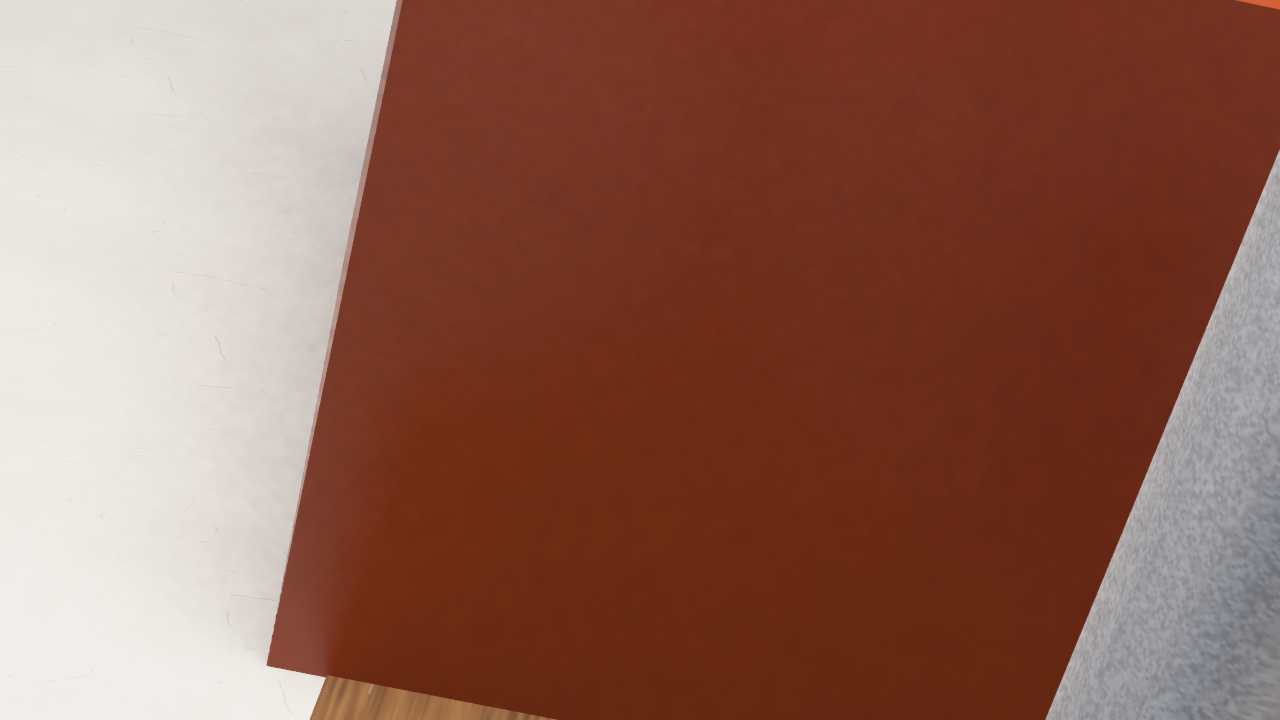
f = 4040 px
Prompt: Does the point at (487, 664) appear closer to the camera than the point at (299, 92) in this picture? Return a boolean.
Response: True

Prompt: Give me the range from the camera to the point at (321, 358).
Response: 115.7 centimeters

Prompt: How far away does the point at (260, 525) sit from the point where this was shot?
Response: 106.0 centimeters

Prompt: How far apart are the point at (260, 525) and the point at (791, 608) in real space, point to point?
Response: 15.6 centimeters

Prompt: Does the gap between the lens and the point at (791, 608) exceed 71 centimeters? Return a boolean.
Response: True

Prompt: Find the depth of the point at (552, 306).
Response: 95.4 centimeters

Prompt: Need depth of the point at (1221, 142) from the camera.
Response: 93.4 centimeters

